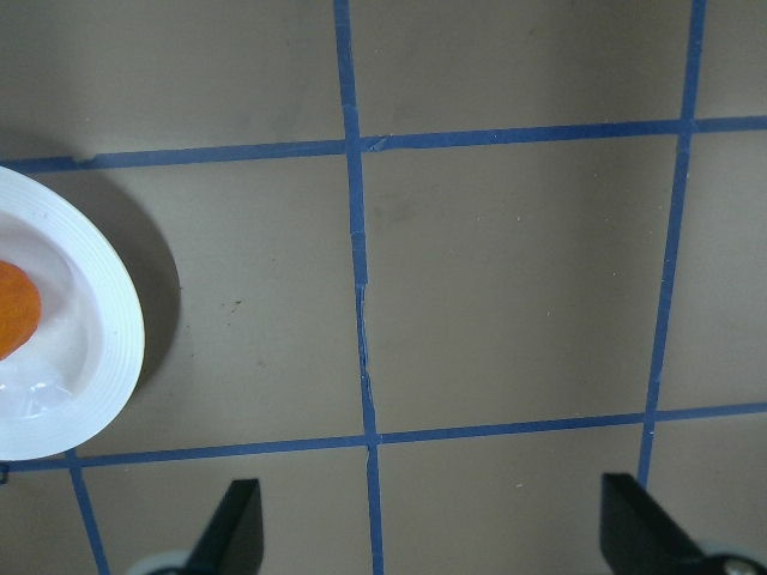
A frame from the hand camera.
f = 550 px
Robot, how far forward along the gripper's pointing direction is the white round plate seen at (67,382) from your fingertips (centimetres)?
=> 25.2 centimetres forward.
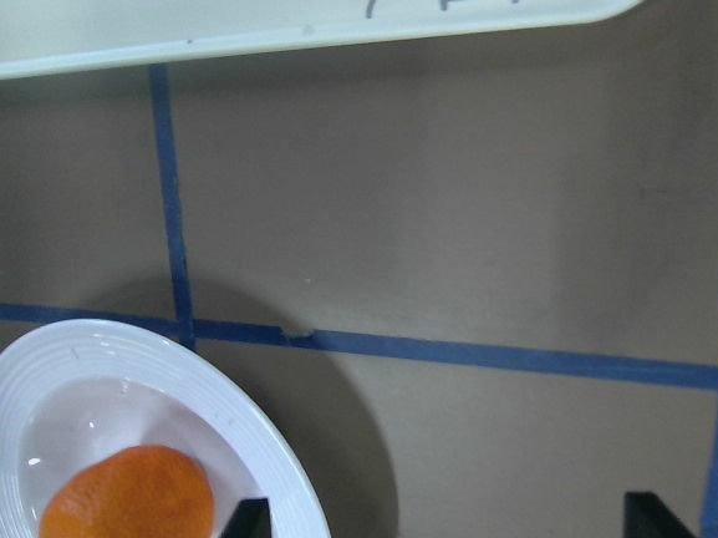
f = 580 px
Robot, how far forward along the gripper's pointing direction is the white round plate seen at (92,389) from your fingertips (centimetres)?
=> 12.7 centimetres forward.
